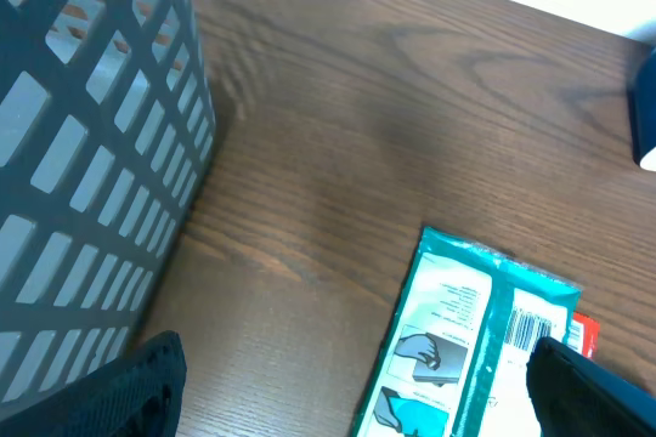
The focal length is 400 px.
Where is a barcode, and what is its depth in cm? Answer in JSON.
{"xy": [531, 327], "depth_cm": 30.7}
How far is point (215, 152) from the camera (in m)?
0.333
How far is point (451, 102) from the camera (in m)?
0.377
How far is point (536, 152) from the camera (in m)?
0.372
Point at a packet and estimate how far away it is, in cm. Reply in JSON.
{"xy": [482, 304], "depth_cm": 30.7}
